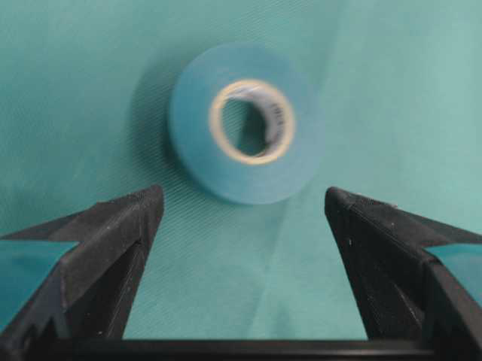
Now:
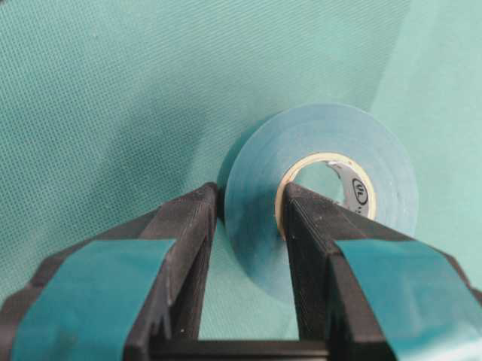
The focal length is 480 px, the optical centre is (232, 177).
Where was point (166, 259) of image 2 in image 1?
on the gripper
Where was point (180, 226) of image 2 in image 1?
on the gripper
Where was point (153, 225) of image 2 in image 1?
on the gripper
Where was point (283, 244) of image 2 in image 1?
moved
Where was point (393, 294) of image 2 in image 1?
on the gripper
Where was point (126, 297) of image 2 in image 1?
on the gripper
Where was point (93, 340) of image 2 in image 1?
on the gripper
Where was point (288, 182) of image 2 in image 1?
moved
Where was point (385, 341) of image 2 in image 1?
on the gripper
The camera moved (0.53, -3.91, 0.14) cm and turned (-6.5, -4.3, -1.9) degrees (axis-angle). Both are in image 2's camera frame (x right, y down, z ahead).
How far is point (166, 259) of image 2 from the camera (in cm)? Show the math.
Same point in image 1: it moves with the camera, so can't triangulate
Depth ≈ 9.4 cm
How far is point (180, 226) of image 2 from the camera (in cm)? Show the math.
Same point in image 1: it moves with the camera, so can't triangulate
Depth ≈ 11.6 cm
